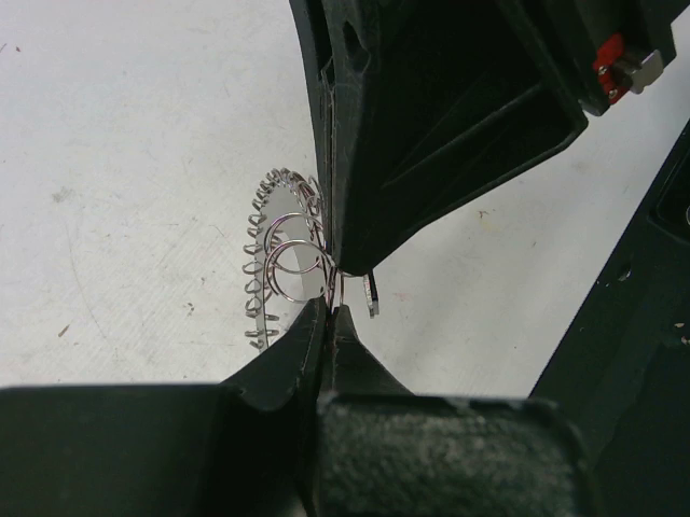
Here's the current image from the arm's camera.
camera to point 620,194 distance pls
361 millimeters.
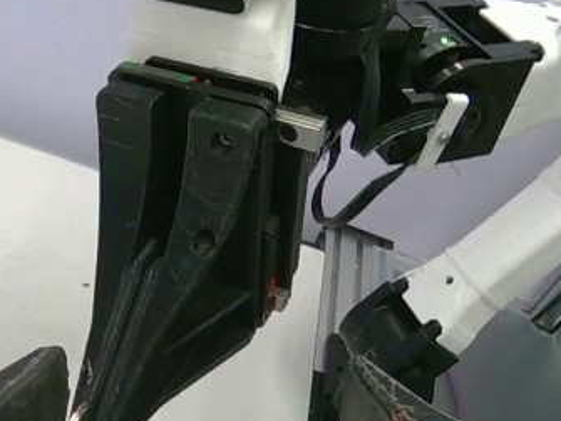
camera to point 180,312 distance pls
217 millimeters.
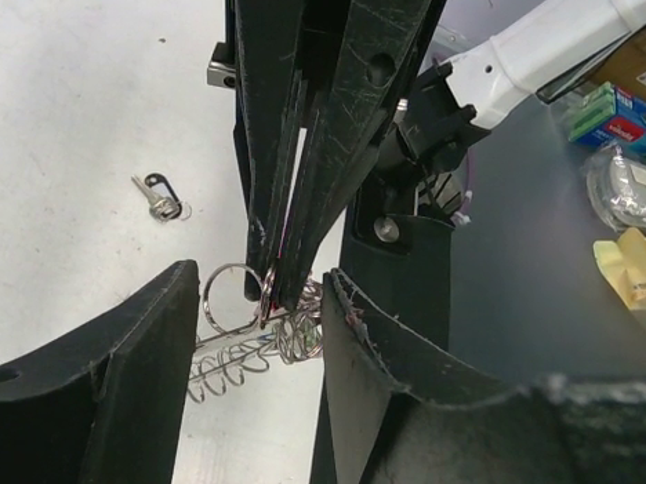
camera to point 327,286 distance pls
129 millimeters.
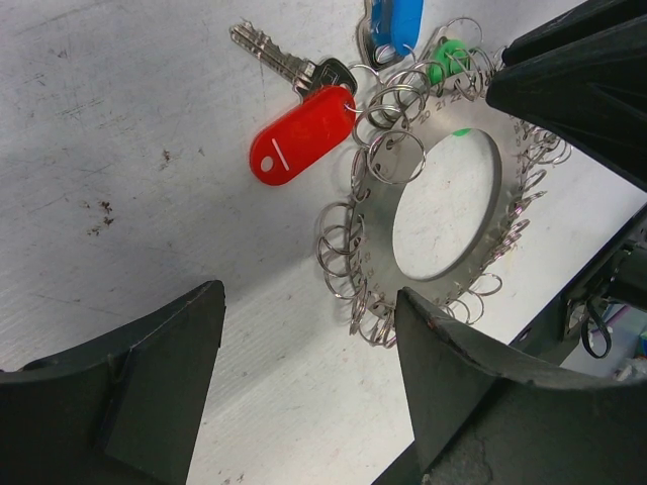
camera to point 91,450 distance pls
67 millimeters.
